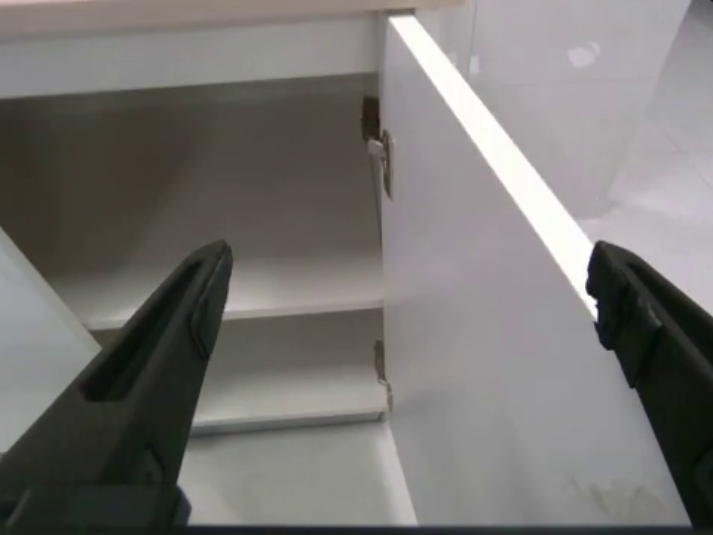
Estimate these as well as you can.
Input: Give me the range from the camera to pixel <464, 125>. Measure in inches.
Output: ~8.6 in
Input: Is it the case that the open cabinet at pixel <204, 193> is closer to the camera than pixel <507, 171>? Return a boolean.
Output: False
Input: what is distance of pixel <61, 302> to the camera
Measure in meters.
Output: ~0.560 m
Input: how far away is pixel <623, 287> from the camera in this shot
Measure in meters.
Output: ~0.103 m
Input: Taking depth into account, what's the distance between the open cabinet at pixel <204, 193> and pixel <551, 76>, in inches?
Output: ~27.8 in
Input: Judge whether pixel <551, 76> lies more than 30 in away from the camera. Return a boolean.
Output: True
